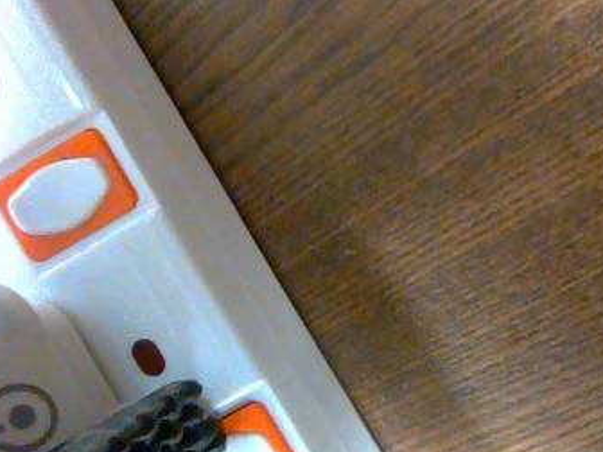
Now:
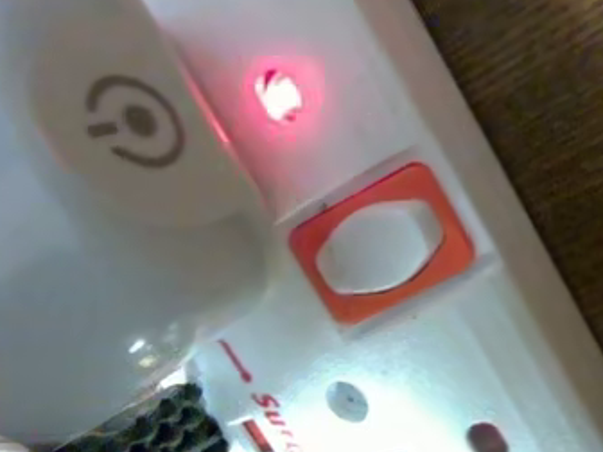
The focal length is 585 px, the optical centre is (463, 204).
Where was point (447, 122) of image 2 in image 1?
[282, 363]
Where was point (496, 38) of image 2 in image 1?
[329, 287]
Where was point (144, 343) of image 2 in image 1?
out of view
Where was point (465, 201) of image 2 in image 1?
[289, 429]
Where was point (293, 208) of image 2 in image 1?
hidden
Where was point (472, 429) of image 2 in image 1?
out of view
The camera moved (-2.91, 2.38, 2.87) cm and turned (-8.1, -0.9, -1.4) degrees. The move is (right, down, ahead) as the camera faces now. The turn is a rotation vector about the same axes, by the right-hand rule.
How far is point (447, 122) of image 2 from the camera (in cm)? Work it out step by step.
Match in image 1: (282, 363)
Lens distortion: small
With the camera's turn undone = (282, 363) rotated by (8.1, 0.9, 1.4) degrees = (294, 272)
Parallax in x = 294 - 447 = -153 px
Pixels from centre = 294 - 463 = -169 px
Depth = (focal length * move right - pixels from centre * move ahead) / parallax = (585 * (-2.91) - (-169) * 2.87) / (-153) = (-1702.35 - (-485.03)) / (-153) = -1217.32 / (-153) = 8.0 cm
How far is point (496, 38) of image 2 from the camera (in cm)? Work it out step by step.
Match in image 1: (329, 287)
Lens distortion: small
With the camera's turn undone = (329, 287) rotated by (8.1, 0.9, 1.4) degrees = (339, 200)
Parallax in y = 200 - 38 = 162 px
Pixels from centre = 200 - 204 = -4 px
Depth = (focal length * move down - pixels from centre * move ahead) / parallax = (585 * 2.38 - (-4) * 2.87) / 162 = (1392.3 - (-11.48)) / 162 = 1403.78 / 162 = 8.7 cm
